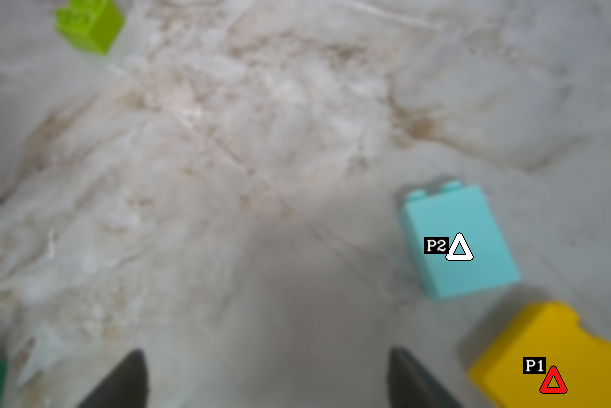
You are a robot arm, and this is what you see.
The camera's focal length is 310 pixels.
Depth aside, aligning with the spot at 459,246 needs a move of 78 mm right and 12 mm up.
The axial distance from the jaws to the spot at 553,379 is 7 mm.
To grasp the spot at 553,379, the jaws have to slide right.
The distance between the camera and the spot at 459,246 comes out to 127 mm.
